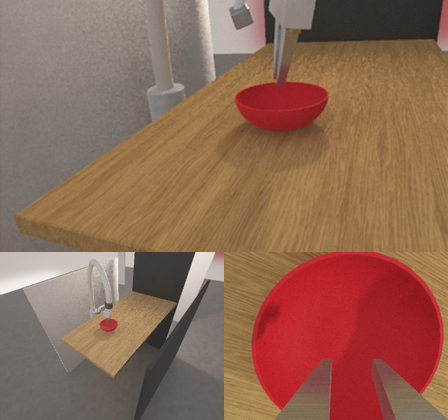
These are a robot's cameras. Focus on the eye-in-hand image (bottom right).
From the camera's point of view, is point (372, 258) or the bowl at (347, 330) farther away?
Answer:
the bowl at (347, 330)
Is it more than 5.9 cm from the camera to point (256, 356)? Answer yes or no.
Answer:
yes
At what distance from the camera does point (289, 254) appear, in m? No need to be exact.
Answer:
0.16 m
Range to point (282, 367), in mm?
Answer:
163 mm
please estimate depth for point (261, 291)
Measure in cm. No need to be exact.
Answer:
17 cm
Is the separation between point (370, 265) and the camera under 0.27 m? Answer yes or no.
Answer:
yes
